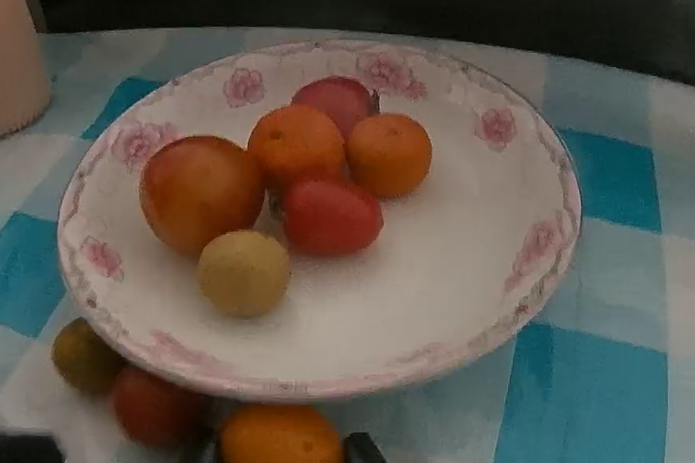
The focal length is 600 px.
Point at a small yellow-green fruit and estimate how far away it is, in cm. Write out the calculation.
Location: (245, 267)
Endpoints: (199, 262), (286, 284)
Apparent span = √((286 − 199)² + (284 − 262)²) = 90 px
Actual span ≈ 2.8 cm
Distance from the camera = focal length × actual span / apparent span = 600 × 2.8 / 90 = 18.7 cm
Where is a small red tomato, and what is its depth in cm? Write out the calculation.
Location: (329, 217)
Endpoints: (284, 217), (382, 217)
Apparent span = 382 − 284 = 98 px
Actual span ≈ 3.2 cm
Distance from the camera = focal length × actual span / apparent span = 600 × 3.2 / 98 = 19.6 cm
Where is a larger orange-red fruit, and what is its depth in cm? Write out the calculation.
Location: (201, 191)
Endpoints: (146, 220), (255, 161)
Apparent span = √((255 − 146)² + (220 − 161)²) = 124 px
Actual span ≈ 4.1 cm
Distance from the camera = focal length × actual span / apparent span = 600 × 4.1 / 124 = 19.8 cm
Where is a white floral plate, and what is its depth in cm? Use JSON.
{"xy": [471, 253], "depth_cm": 18.4}
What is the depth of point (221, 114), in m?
0.246
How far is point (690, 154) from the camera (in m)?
0.215
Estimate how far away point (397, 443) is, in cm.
16.4
